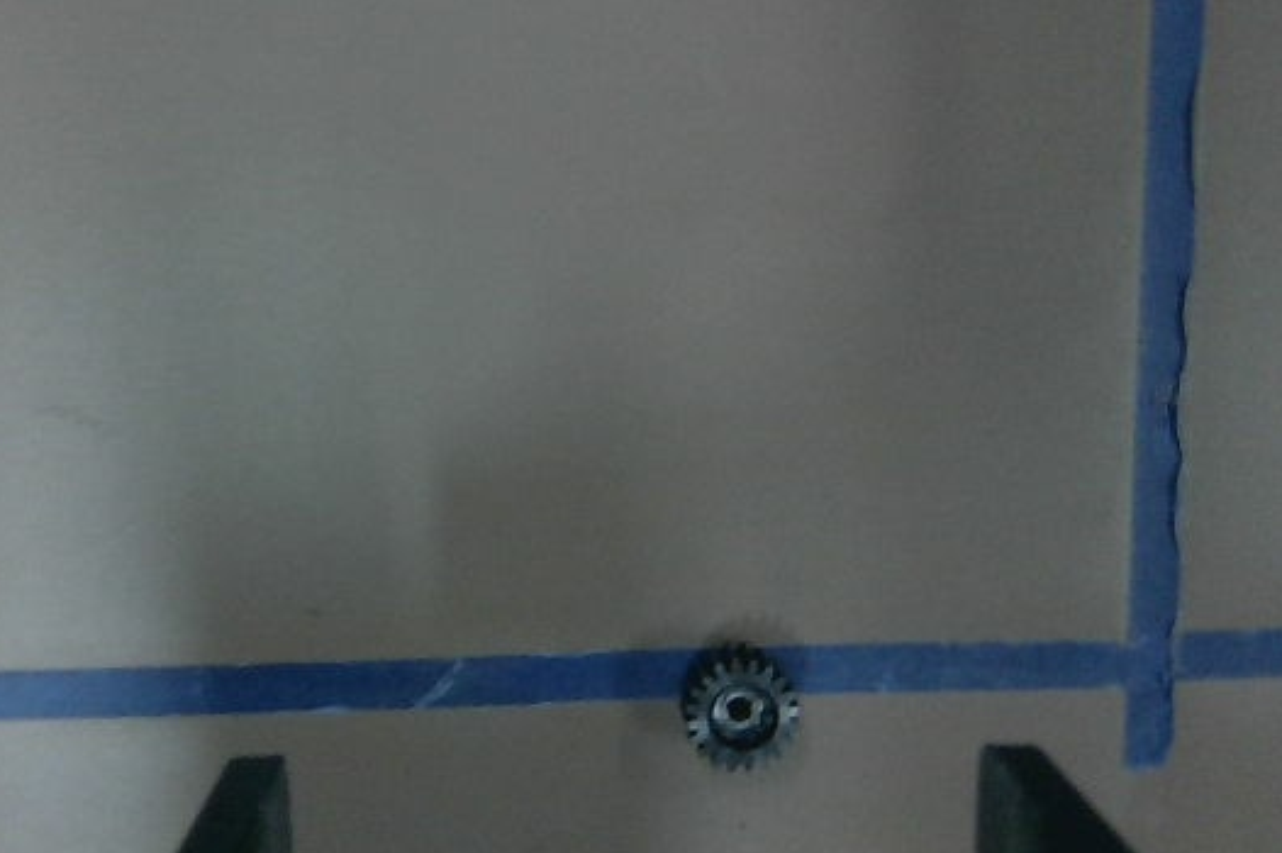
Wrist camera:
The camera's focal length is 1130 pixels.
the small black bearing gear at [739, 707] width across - 2.1 centimeters.
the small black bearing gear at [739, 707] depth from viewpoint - 22.0 centimeters.
